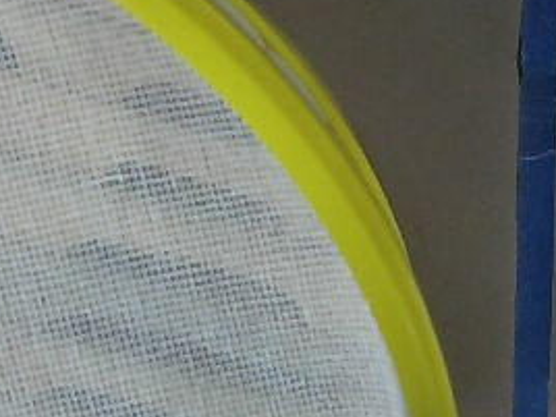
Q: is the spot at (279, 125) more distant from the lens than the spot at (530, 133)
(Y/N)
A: N.
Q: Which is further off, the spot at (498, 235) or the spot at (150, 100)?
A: The spot at (498, 235).
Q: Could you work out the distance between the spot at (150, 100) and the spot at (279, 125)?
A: About 0.049 m.
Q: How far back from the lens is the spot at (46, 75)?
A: About 0.182 m.
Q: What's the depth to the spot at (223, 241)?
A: About 0.184 m.
